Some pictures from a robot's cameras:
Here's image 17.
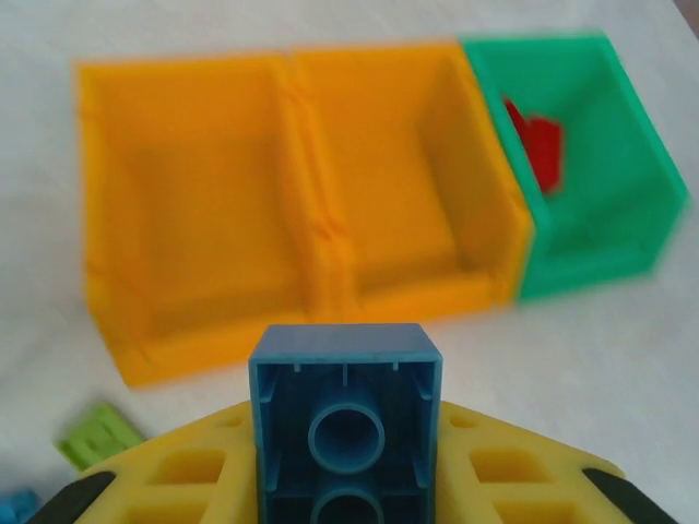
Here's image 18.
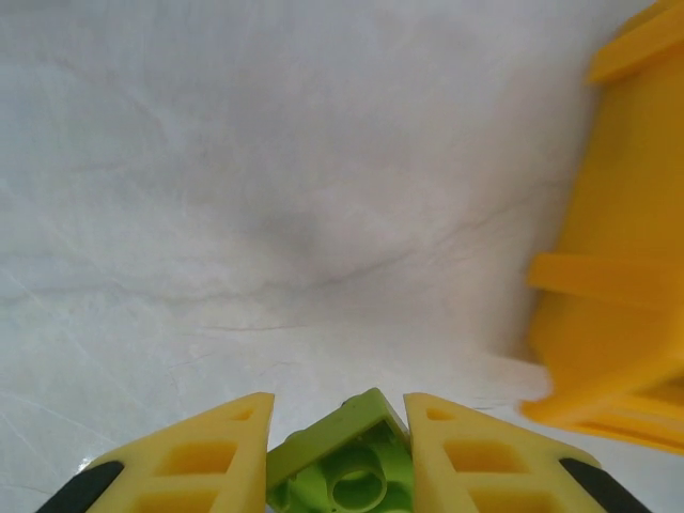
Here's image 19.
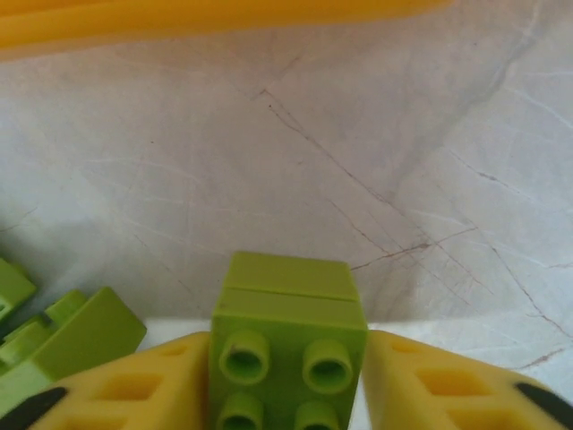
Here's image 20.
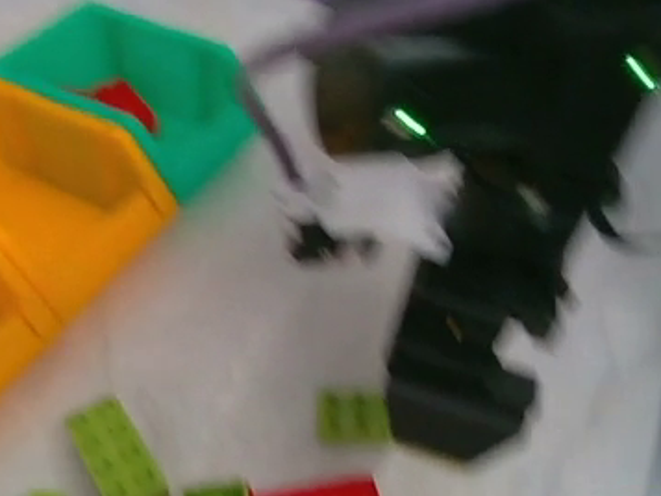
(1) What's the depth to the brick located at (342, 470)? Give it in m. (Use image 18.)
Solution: 0.085 m
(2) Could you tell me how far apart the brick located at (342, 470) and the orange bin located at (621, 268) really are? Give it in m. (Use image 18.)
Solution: 0.104 m
